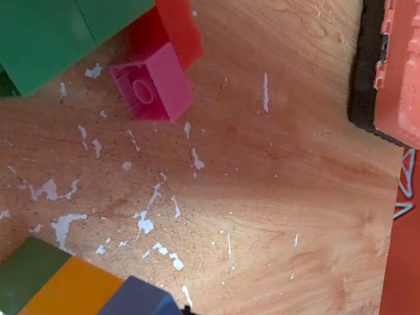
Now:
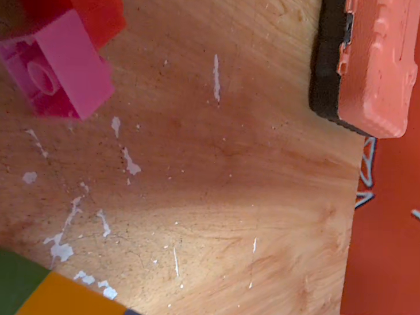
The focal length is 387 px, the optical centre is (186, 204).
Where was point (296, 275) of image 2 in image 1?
[335, 274]
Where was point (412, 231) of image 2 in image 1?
out of view
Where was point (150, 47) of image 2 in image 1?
[215, 67]
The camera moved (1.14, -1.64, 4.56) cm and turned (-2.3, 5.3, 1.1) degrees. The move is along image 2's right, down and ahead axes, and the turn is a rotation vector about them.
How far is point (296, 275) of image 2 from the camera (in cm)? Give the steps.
In image 1: (335, 274)
Lens distortion: small, but non-square pixels can throw off triangulation
Depth by eye: about 38.1 cm
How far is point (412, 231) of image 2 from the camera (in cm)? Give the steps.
In image 1: out of view, so can't triangulate
Depth by eye: about 58.0 cm
